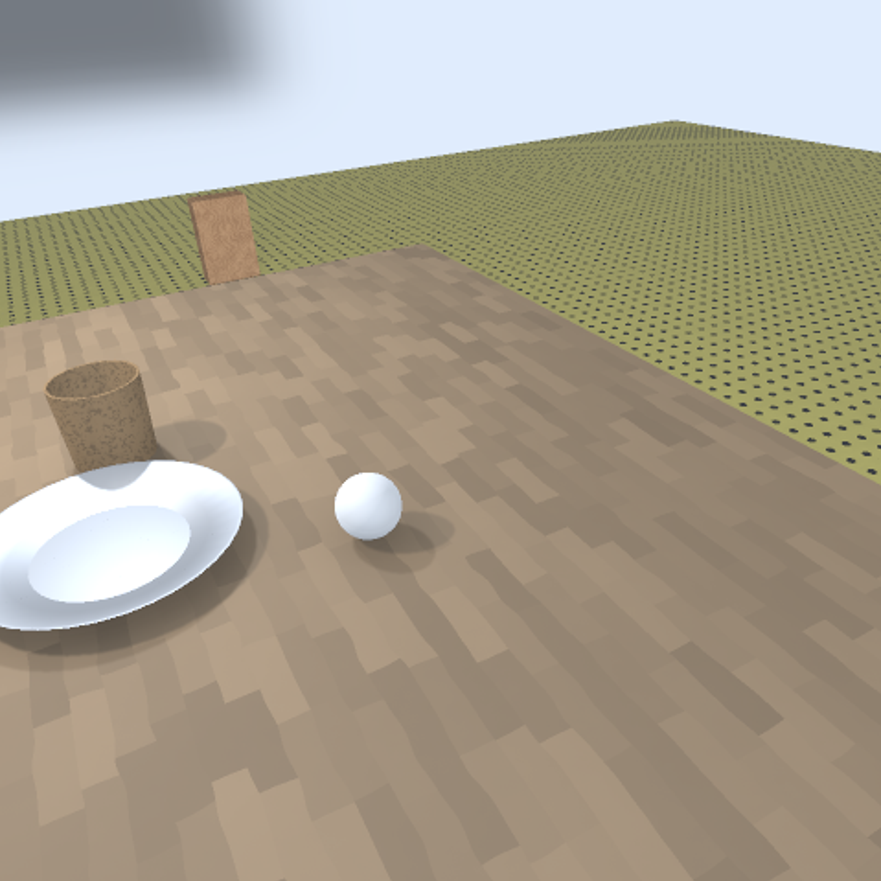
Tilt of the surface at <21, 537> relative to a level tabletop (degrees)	22
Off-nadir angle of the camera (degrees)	59
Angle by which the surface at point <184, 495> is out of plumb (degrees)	69
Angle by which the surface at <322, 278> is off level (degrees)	0
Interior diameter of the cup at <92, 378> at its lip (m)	0.083
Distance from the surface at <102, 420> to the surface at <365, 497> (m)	0.295
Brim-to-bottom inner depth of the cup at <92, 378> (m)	0.079
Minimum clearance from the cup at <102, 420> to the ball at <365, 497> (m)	0.249
